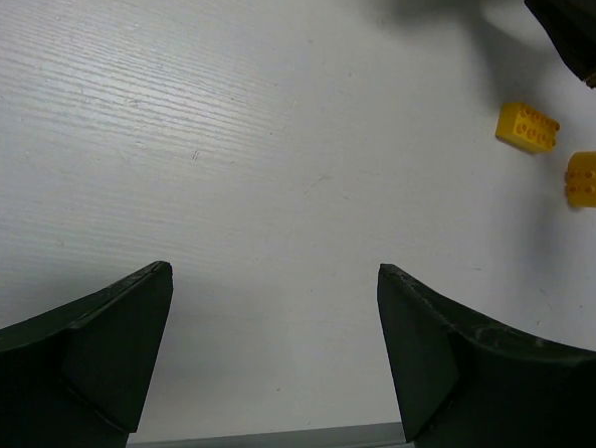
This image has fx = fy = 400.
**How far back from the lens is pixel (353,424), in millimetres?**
351 millimetres

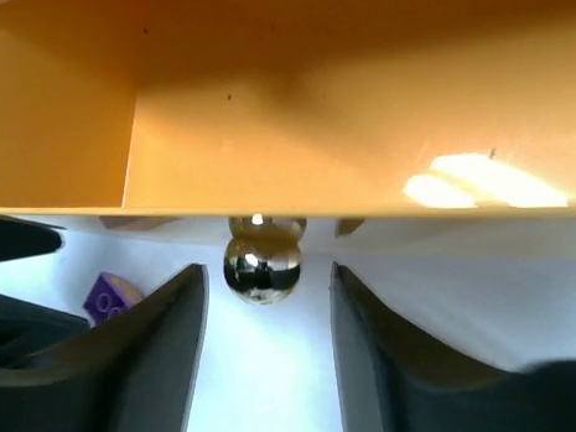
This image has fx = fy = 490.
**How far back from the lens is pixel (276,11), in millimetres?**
196 millimetres

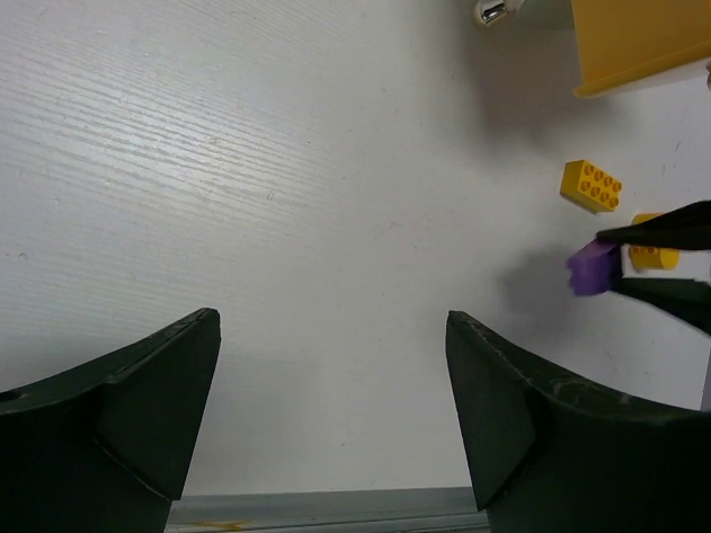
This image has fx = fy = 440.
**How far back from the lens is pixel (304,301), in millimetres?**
312 millimetres

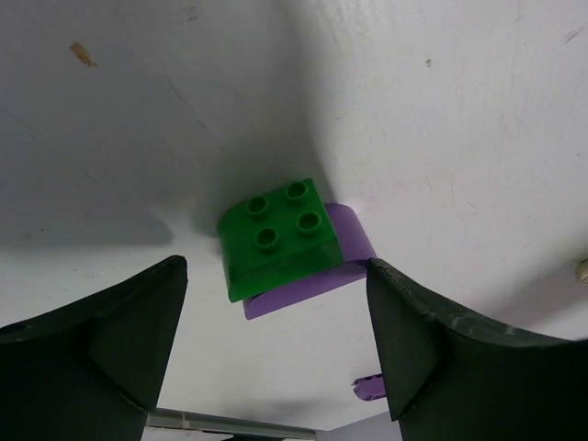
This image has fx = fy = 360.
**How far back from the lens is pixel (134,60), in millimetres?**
97 millimetres

